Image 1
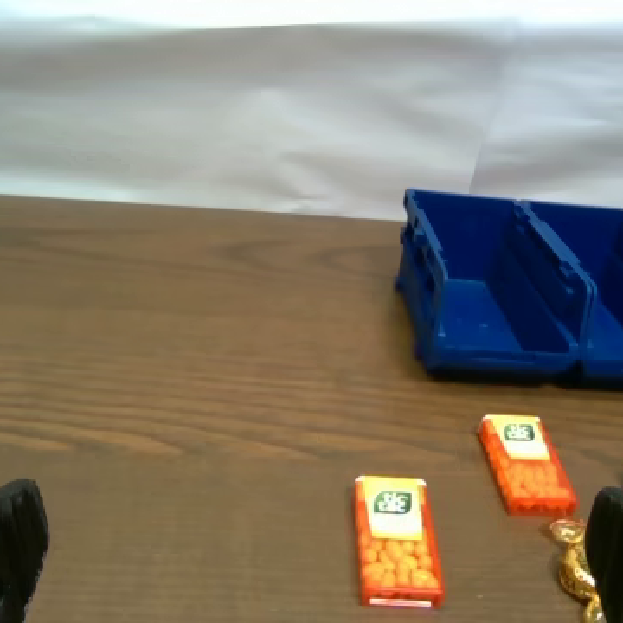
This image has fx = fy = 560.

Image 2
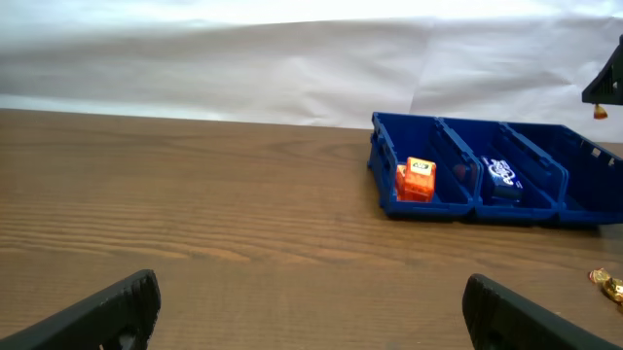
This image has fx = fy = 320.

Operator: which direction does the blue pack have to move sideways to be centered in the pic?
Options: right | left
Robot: left
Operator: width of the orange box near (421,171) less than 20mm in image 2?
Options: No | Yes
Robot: No
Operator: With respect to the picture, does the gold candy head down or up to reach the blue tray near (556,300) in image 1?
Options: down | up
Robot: up
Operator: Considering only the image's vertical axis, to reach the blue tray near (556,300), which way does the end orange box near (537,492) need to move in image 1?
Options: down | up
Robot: up
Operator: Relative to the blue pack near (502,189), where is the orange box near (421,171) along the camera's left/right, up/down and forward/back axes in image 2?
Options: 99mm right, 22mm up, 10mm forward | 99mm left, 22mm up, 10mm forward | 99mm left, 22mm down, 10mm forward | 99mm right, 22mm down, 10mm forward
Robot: 99mm left, 22mm up, 10mm forward
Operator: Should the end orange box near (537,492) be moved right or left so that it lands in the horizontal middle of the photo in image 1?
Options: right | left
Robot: left
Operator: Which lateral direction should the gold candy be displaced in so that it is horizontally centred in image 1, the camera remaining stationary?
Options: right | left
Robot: left
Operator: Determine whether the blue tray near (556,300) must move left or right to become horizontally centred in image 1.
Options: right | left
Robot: left
